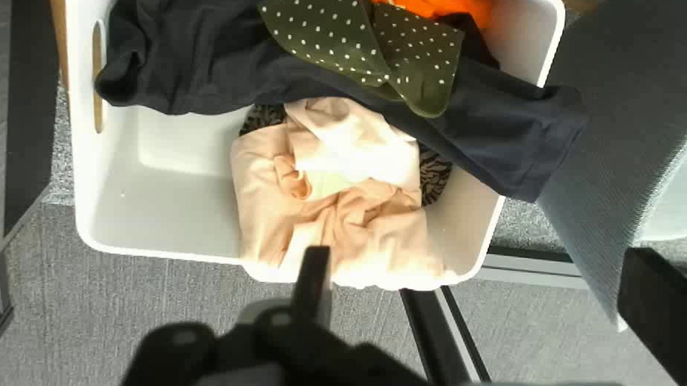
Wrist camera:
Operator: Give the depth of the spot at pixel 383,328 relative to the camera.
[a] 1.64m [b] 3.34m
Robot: a
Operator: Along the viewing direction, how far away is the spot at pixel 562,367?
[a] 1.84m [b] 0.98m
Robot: a
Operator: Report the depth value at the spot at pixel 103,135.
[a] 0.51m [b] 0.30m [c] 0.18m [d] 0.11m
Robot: a
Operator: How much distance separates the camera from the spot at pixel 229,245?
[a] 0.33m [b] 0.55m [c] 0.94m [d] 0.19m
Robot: b
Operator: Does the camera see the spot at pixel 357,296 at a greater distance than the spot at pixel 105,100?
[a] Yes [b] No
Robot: a
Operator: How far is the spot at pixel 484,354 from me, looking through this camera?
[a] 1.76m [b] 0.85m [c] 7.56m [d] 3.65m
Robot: a
